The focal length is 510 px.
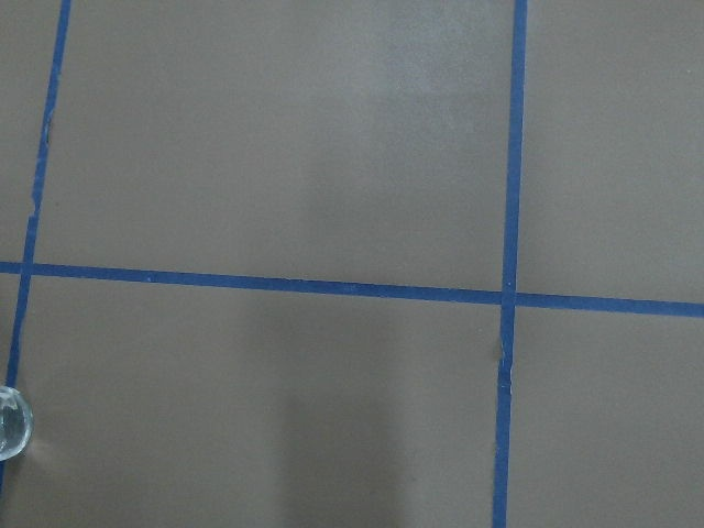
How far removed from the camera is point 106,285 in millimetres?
427

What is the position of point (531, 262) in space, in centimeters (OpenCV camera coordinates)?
(13.6, 0.0, 38.8)

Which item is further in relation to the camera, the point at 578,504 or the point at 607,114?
the point at 607,114

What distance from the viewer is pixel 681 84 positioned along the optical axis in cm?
38.9

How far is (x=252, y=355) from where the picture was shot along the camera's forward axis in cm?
40.6

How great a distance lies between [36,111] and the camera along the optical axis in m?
0.452

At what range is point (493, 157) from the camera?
15.76 inches

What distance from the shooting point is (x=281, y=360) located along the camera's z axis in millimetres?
403

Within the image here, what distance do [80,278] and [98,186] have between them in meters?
0.080

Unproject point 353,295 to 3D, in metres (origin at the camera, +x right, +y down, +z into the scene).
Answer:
(0.000, 0.026, 0.402)

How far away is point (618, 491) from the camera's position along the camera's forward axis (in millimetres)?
365

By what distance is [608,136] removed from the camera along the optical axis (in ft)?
1.285

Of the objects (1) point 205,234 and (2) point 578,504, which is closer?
(2) point 578,504

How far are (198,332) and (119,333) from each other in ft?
0.225

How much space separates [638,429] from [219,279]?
1.105ft

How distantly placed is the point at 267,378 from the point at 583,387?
23.9 centimetres

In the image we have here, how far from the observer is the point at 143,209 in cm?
43.0

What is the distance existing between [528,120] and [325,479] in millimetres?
321

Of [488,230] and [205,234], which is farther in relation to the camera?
[205,234]

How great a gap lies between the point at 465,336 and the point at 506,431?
0.248 feet

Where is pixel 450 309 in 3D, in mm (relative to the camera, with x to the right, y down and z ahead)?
(75, 37, 392)
